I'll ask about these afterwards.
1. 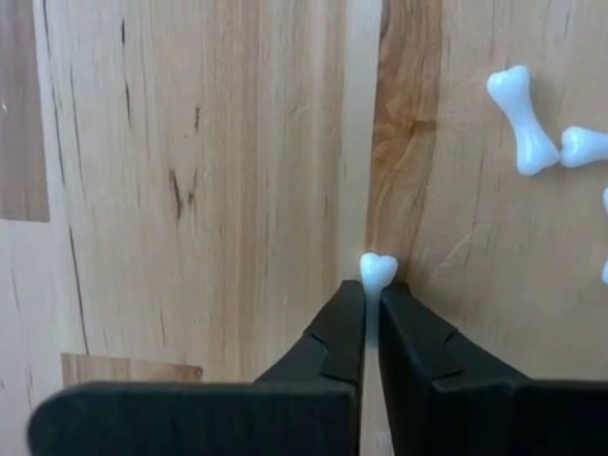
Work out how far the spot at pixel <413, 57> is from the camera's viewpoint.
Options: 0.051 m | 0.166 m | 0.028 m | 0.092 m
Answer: 0.092 m
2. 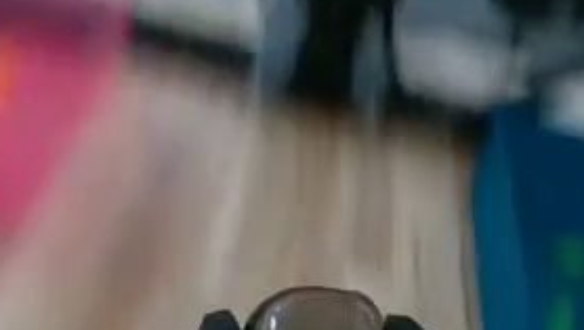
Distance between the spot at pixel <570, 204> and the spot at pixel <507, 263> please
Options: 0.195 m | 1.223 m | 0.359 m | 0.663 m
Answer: 0.195 m
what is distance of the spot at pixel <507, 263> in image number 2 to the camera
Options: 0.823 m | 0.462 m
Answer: 0.462 m
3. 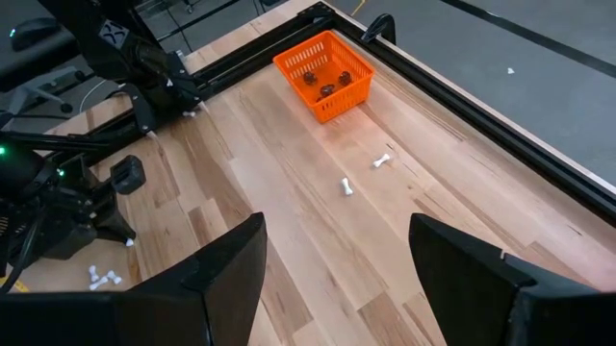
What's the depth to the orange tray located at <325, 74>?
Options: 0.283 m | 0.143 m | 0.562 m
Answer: 0.562 m
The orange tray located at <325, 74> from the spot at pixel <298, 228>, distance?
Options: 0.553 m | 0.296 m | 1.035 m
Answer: 0.296 m
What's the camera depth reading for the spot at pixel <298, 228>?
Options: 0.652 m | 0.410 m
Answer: 0.410 m
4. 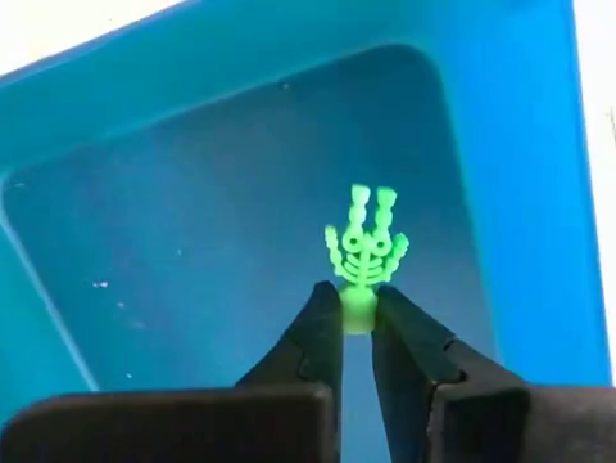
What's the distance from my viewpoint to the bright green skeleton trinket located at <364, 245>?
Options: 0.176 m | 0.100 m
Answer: 0.100 m
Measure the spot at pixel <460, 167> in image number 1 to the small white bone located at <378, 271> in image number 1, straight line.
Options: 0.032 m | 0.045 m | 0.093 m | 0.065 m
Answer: 0.032 m
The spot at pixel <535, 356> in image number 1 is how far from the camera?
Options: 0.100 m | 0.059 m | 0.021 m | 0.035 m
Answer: 0.100 m
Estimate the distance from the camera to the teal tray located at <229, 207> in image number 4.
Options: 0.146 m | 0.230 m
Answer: 0.146 m
